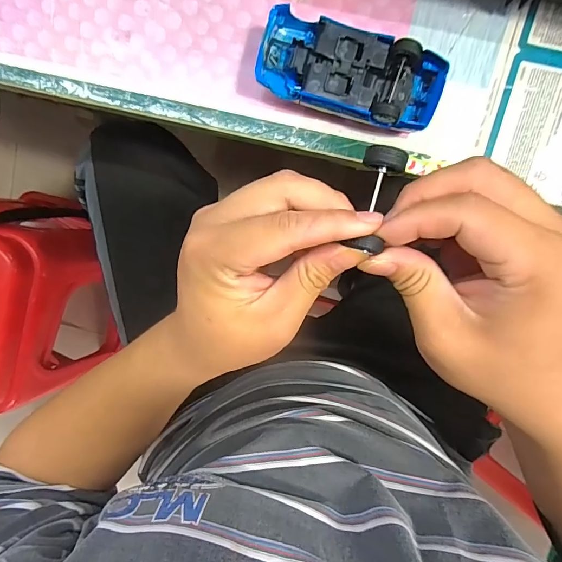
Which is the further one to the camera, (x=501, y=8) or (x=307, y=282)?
(x=501, y=8)

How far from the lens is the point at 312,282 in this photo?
0.195 m

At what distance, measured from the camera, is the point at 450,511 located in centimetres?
25.8

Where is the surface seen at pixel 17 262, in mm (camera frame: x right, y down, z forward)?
(-399, -28, 554)

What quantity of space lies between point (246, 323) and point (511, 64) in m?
0.300

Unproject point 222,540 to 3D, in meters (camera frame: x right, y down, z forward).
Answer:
(-0.034, 0.151, 0.210)

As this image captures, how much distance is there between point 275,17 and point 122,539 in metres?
0.358

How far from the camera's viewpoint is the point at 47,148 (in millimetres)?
1085

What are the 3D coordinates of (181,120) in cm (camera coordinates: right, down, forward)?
(-8.4, -13.3, 32.0)

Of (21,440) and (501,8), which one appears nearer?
(21,440)

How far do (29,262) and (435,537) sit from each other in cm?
62.1

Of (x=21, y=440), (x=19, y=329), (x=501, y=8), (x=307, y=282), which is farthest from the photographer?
(x=19, y=329)

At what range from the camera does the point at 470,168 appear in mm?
176

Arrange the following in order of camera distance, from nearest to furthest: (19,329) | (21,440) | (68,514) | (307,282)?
(307,282) < (68,514) < (21,440) < (19,329)

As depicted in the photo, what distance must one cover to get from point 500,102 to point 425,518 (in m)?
0.316

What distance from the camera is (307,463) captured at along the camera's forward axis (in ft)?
0.935

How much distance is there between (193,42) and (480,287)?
28.9 cm

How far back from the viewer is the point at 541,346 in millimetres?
166

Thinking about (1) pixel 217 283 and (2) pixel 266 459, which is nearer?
(1) pixel 217 283

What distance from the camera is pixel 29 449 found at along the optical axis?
279 mm

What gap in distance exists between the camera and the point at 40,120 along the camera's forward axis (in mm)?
1055

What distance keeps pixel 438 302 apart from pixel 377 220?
0.162 feet

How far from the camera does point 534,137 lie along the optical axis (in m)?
0.319
